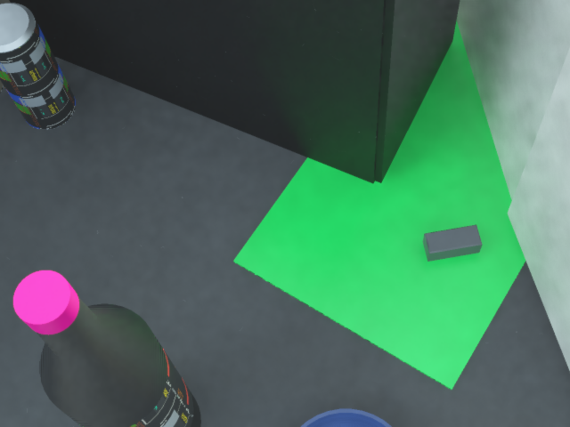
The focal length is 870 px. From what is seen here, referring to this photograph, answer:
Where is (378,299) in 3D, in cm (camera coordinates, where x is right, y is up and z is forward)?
(8.1, -7.5, 75.8)

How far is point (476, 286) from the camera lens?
2.485 ft

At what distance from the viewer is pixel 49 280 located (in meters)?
0.459

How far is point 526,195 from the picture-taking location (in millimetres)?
718

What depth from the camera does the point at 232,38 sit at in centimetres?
70.5

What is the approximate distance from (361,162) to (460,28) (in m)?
0.196

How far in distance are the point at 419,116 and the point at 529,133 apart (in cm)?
15.1

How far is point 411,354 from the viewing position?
2.412 ft

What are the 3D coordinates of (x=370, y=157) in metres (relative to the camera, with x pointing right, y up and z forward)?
(0.075, 0.049, 0.768)

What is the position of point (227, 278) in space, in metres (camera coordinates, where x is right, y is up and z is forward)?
(-0.051, -0.058, 0.778)

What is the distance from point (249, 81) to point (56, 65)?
0.628 ft

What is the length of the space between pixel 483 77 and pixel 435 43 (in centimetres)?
6.5

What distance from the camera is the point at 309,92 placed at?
0.721 m

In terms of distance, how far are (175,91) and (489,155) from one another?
0.990 ft

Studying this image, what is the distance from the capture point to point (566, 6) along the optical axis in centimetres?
57.8

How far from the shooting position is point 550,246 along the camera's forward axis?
0.690 meters

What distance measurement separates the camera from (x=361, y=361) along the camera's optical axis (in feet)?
2.420
